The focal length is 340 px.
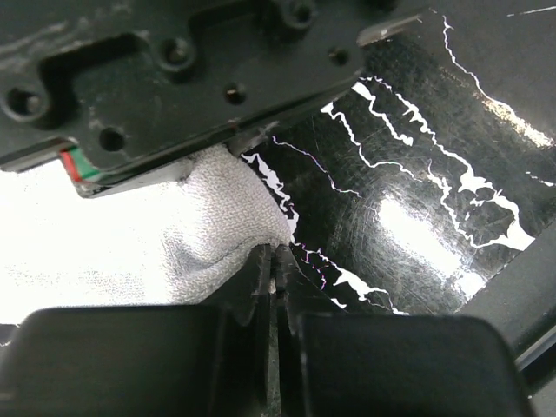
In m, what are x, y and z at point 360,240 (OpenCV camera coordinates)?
(0.036, 0.013, 0.149)

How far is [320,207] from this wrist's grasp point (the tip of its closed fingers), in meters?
0.029

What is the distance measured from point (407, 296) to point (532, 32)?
118 millimetres

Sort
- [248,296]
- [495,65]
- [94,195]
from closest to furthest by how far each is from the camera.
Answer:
[94,195]
[248,296]
[495,65]

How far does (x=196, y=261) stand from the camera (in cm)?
14.9

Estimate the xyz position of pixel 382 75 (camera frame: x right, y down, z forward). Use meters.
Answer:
(0.044, -0.058, 0.144)

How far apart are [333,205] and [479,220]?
0.061 meters

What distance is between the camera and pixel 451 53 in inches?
5.46

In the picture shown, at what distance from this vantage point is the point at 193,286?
148 mm

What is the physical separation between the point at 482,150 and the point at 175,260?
0.456 feet

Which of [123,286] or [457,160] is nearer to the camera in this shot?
[457,160]

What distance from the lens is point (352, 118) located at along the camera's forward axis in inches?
5.79

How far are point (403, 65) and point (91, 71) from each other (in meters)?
0.130

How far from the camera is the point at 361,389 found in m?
0.038

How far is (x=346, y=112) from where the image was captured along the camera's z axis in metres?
0.147

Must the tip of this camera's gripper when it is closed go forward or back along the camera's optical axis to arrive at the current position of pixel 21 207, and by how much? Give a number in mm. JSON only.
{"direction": "forward", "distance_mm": 21}

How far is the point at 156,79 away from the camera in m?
0.051

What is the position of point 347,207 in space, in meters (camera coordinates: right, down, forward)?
(0.030, -0.002, 0.149)

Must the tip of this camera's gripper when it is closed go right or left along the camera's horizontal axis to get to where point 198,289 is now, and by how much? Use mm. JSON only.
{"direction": "left", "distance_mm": 33}

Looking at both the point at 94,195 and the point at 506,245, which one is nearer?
the point at 94,195

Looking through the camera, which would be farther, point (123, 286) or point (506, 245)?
point (123, 286)

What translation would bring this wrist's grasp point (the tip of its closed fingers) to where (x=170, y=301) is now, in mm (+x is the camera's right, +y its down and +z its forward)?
(-47, 21, 1)

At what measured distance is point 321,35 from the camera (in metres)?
0.058

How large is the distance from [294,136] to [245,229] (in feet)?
0.156

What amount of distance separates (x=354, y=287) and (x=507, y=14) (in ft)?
0.419

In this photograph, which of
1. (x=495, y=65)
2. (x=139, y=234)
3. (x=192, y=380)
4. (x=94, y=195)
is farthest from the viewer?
(x=139, y=234)

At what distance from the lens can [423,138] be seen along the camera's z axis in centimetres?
14.2
